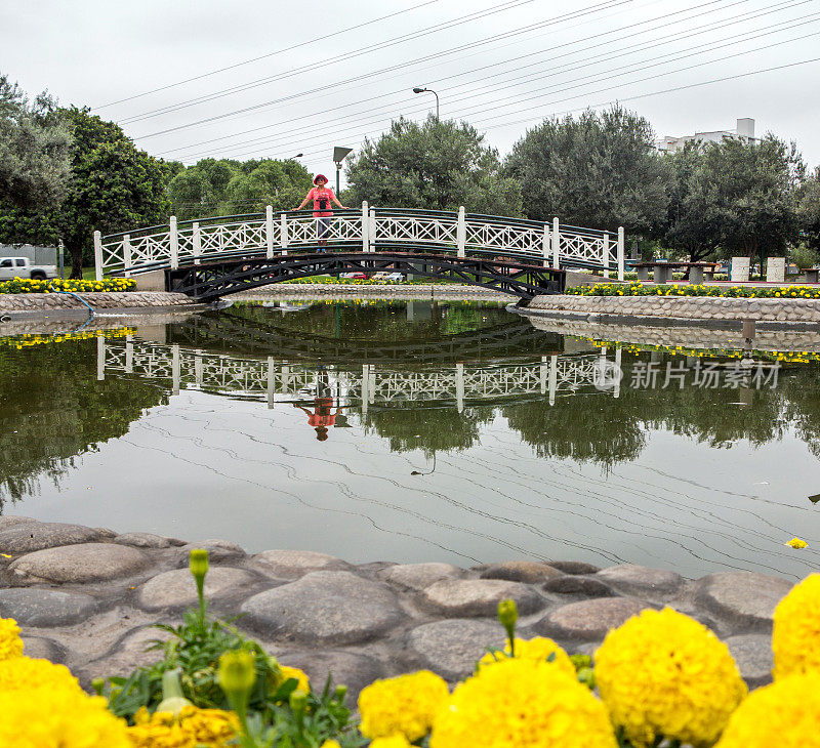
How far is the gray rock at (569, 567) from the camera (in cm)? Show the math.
Edge pixels: (545, 562), (600, 568)
True size ≈ 25.1 cm
Apparent size = sqrt((600 - 545)^2 + (568 - 562)^2) = 55 px
Focal length ≈ 770 px
Depth = focal length * true size / apparent size = 770 * 25.1 / 55 = 351.4 cm
